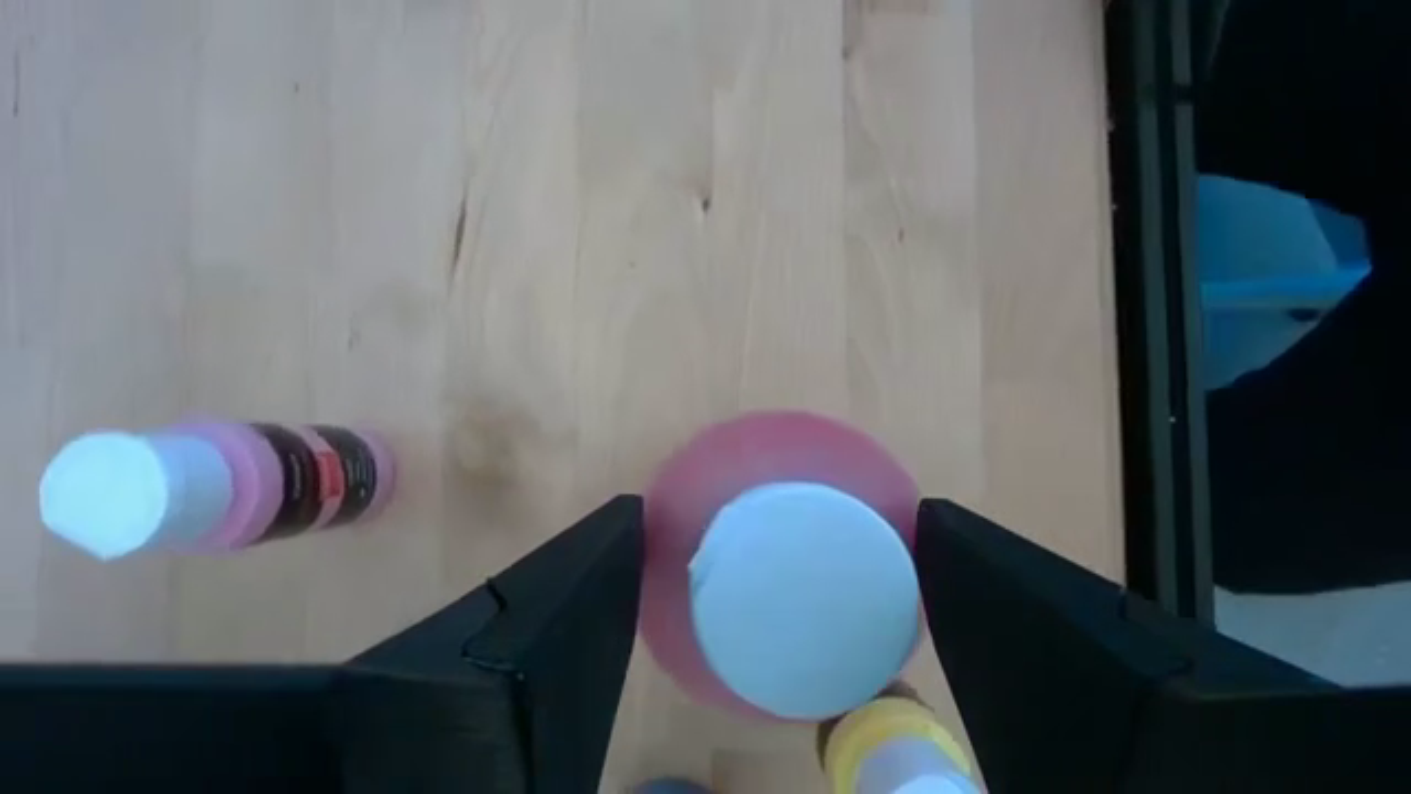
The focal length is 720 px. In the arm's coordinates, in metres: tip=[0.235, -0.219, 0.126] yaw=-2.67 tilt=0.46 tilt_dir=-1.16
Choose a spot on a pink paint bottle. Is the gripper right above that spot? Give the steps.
Pink paint bottle: pixel (199, 486)
Going straight down, the gripper lands at: (777, 528)
Offset right in the image ≈ -0.125 m
Offset up in the image ≈ 0.006 m
Image right, in the arm's axes = (cos(yaw), sin(yaw)) = (cos(-2.67), sin(-2.67)) = (-0.891, -0.454)
Image up, in the arm's axes = (-sin(yaw), cos(yaw)) = (0.454, -0.891)
Move = offset right · image right + offset up · image up = -0.125 · (-0.891, -0.454) + 0.006 · (0.454, -0.891) = (0.114, 0.051) m
Goal = tip + move = (0.235, -0.219) + (0.114, 0.051) = (0.349, -0.168) m
Length of the move = √(0.114² + 0.051²) = 0.125 m
Lined up (within 0.02 m)? 0.125 ≥ 0.02, so no
